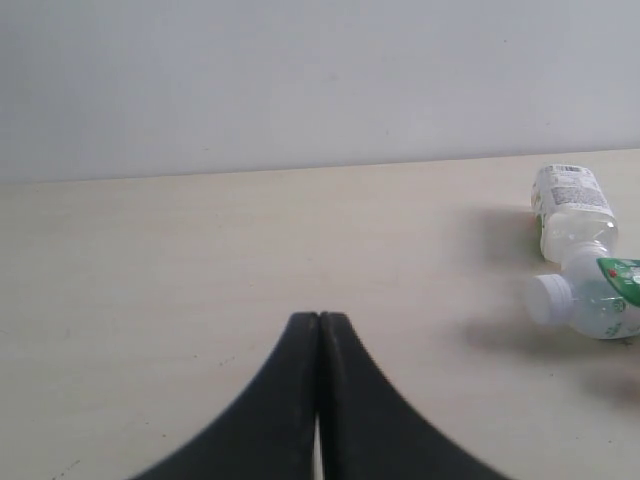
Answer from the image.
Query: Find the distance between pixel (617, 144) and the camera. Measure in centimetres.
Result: 78.1
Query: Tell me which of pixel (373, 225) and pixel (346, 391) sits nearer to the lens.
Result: pixel (346, 391)
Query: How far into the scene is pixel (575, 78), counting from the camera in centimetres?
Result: 71.1
